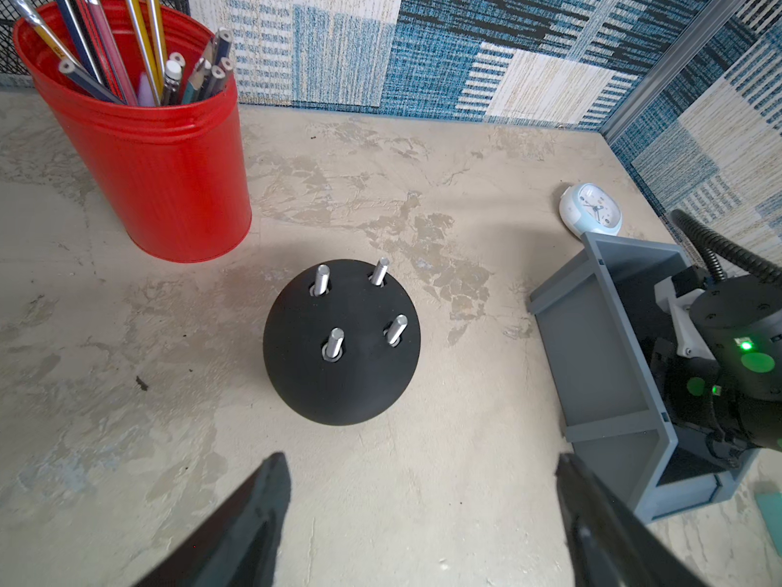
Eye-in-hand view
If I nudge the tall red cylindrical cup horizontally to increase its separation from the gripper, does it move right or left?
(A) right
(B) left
(B) left

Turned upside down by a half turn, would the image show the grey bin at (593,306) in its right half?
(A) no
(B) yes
(A) no

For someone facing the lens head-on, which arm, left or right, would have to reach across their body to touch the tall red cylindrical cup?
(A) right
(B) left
(B) left

